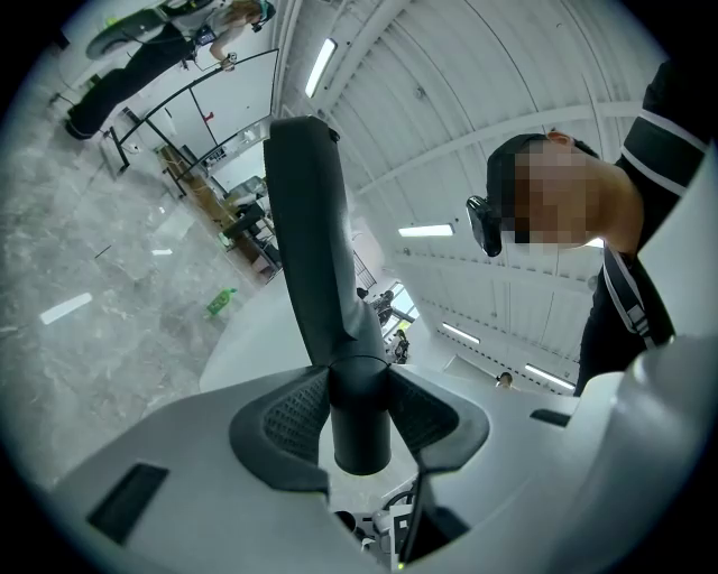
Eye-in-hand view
Query: distance from camera to pixel (x=434, y=168)? I need it in meters.
Result: 2.10
Query: Can you tell how far pixel (x=423, y=156) is from the camera? I need it in meters.
Result: 1.94
Query: From the camera's point of view, is pixel (x=488, y=155) or pixel (x=430, y=219) farther away?
Result: pixel (x=430, y=219)
Query: What is the distance between the camera and pixel (x=415, y=281)? I need it in meters.
Result: 5.02
Query: Estimate the distance that separates pixel (x=488, y=155) and pixel (x=430, y=219). I need it in meters.
Result: 1.55
Query: does pixel (x=469, y=351) exceed 3m in distance from the camera
(Y/N)
Result: Y
